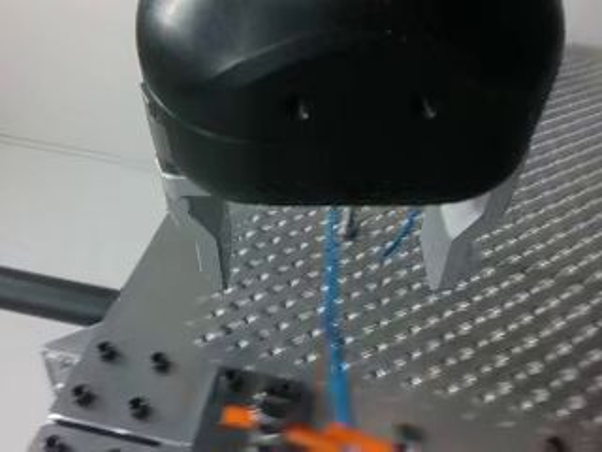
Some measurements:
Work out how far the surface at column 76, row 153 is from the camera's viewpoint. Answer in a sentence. From the viewpoint of this photo, the surface at column 76, row 153 is 1.674 metres away.
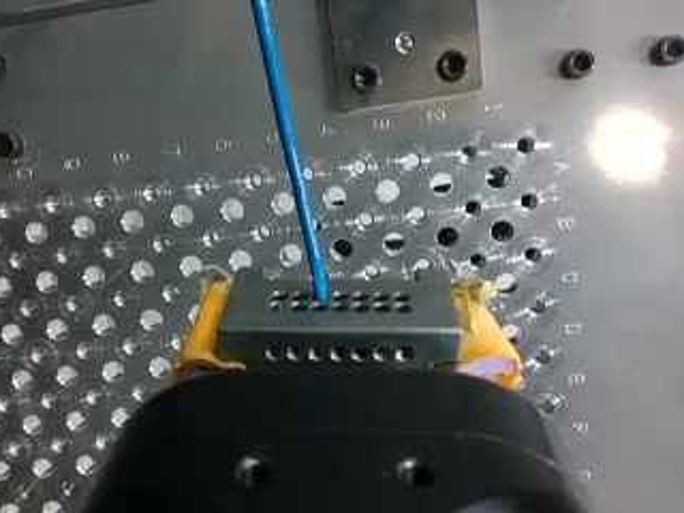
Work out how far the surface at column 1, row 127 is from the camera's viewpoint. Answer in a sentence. From the viewpoint of this photo, the surface at column 1, row 127 is 0.257 metres away.
